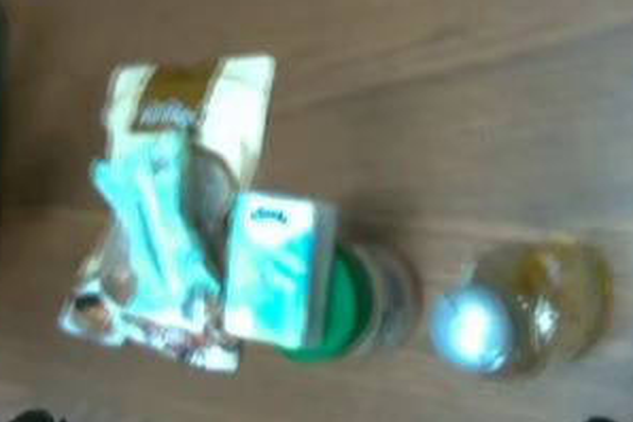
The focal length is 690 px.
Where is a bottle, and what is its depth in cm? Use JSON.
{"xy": [519, 319], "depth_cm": 25.0}
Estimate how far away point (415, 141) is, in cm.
44.0
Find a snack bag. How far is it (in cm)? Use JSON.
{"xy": [183, 117], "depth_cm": 51.0}
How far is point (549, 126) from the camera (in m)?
0.397
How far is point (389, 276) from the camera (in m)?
0.399
